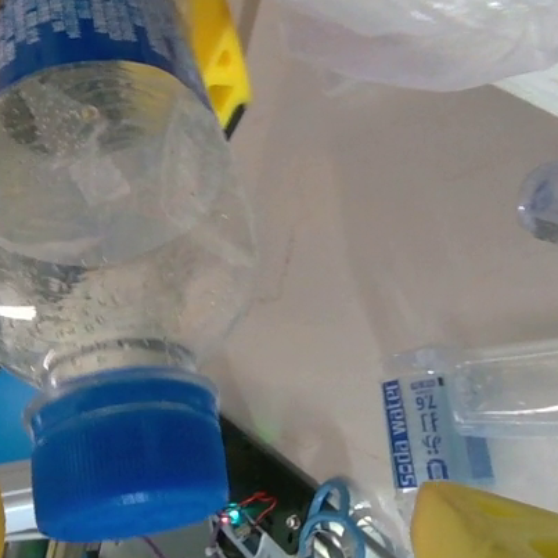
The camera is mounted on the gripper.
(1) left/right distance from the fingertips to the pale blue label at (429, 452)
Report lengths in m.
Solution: About 0.150 m right.
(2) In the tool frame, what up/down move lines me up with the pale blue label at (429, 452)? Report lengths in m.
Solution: Shift 0.177 m down.
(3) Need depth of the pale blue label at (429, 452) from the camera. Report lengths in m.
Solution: Approximately 0.364 m.
